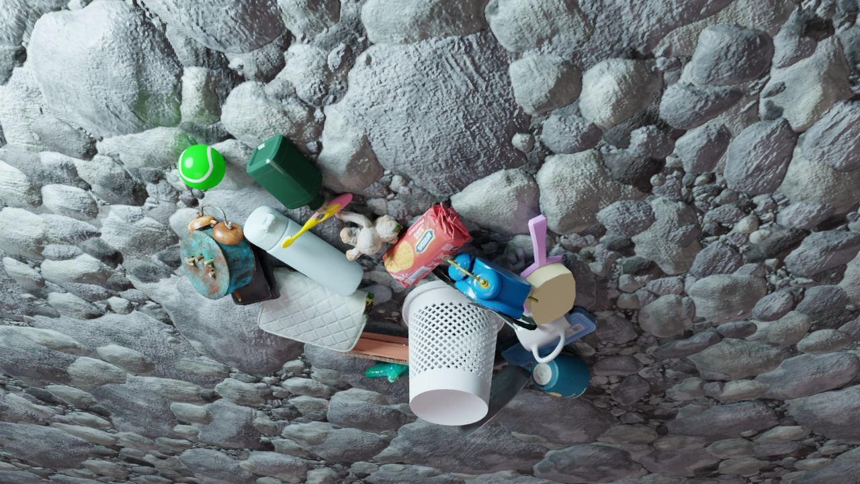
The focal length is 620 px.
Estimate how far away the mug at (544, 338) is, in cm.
111.1
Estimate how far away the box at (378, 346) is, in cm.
121.8
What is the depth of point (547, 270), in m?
0.985
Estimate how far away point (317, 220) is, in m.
0.948
